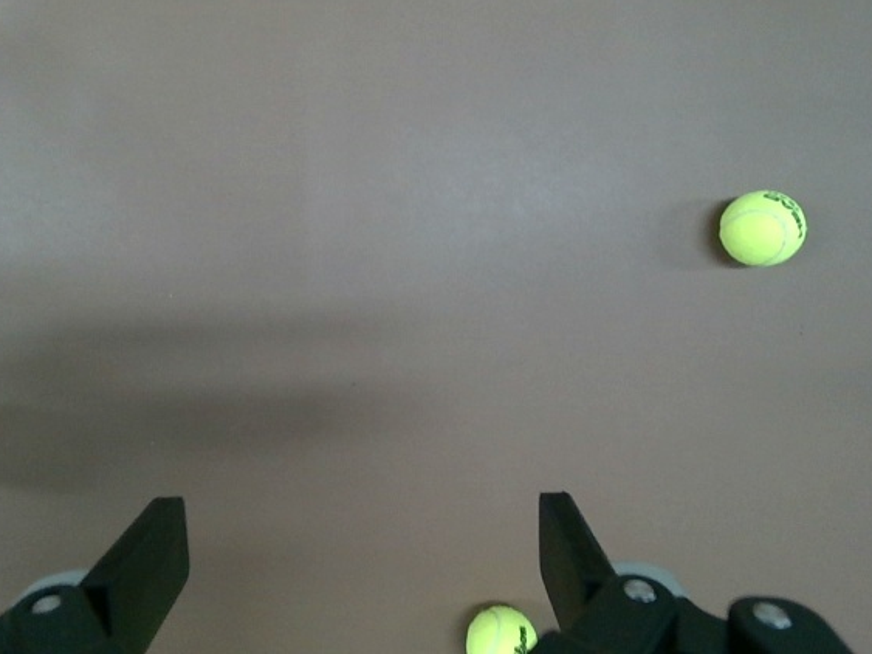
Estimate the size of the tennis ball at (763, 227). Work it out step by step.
True size ~ 6.4 cm
Edge pixels: (763, 191), (763, 265)
Apparent size = 265 - 191 = 74 px
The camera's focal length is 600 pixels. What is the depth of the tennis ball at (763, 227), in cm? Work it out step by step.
Distance from the camera = focal length * true size / apparent size = 600 * 6.4 / 74 = 51.9 cm
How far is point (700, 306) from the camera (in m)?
0.568
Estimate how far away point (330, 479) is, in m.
0.587
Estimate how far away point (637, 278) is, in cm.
56.7
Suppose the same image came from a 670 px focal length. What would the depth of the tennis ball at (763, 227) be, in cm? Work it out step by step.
Distance from the camera = focal length * true size / apparent size = 670 * 6.4 / 74 = 57.9 cm
